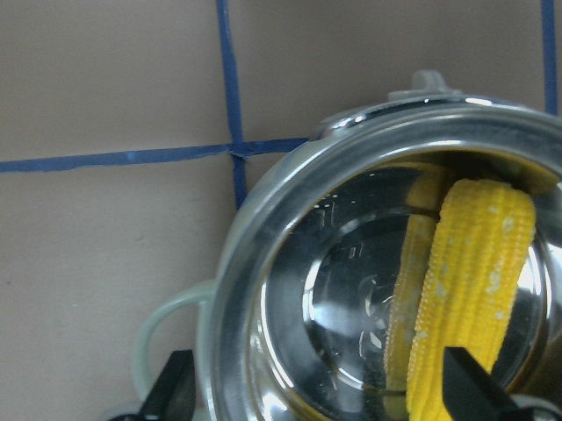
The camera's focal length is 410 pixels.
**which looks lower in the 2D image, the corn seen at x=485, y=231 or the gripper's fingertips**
the gripper's fingertips

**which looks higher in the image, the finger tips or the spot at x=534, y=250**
the spot at x=534, y=250

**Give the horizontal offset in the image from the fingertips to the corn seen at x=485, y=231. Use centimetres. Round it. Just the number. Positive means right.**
10

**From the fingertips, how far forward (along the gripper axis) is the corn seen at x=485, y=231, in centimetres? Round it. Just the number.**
6

